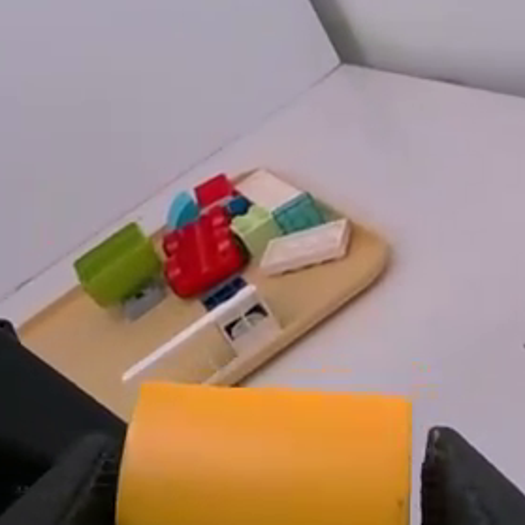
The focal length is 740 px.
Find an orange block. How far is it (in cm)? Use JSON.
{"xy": [266, 512], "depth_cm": 7.8}
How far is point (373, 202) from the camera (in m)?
0.56
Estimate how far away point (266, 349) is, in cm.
45.0
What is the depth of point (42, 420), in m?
0.11
